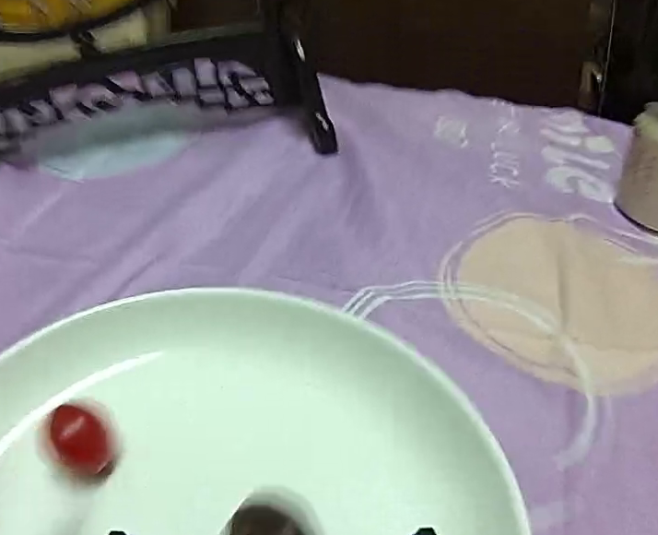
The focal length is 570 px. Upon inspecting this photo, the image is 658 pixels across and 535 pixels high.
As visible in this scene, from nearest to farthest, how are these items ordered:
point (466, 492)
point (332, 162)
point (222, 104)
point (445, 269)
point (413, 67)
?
point (466, 492)
point (445, 269)
point (332, 162)
point (222, 104)
point (413, 67)

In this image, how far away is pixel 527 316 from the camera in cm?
30.5

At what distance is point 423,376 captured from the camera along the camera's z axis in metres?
0.23

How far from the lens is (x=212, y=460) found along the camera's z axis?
223mm

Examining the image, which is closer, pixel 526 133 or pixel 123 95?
pixel 123 95

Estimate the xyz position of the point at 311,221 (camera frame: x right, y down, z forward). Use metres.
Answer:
(-0.011, -0.031, 0.383)

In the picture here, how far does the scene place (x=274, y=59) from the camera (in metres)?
0.49

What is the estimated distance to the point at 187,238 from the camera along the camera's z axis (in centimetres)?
36.2

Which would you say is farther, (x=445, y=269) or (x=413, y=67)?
(x=413, y=67)

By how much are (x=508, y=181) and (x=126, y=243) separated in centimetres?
28.8

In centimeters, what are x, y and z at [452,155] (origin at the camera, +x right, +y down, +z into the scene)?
(10.4, -9.7, 46.6)

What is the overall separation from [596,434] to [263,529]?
16.5 cm

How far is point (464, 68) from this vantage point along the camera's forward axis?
1.05m

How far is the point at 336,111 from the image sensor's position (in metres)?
0.53

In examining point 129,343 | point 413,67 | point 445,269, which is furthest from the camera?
point 413,67

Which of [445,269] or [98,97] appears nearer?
[445,269]

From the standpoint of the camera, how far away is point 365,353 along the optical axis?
24.2cm

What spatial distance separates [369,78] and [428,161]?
2.379 feet

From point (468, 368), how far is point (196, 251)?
0.18 m

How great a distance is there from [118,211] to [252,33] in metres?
0.20

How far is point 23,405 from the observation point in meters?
0.23

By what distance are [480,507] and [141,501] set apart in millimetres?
135

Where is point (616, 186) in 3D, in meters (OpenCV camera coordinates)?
(0.246, -0.081, 0.443)
